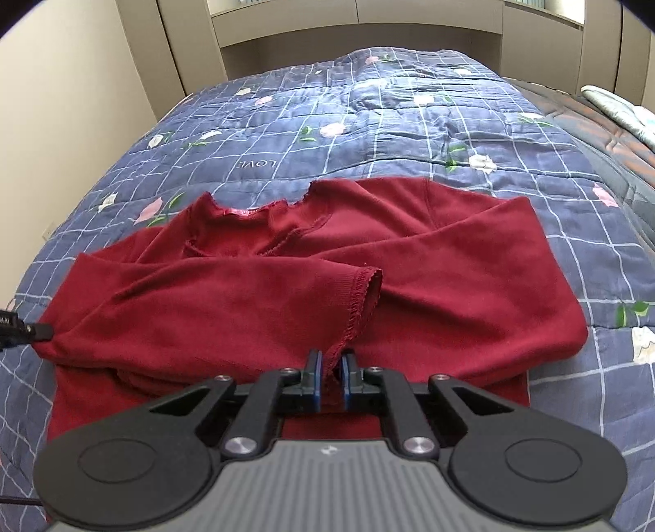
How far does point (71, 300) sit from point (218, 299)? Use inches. 8.6 inches
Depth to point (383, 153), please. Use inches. 13.6 inches
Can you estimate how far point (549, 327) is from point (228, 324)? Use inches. 8.5 inches
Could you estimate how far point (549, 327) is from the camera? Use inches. 6.2 inches
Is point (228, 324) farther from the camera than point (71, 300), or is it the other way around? point (71, 300)
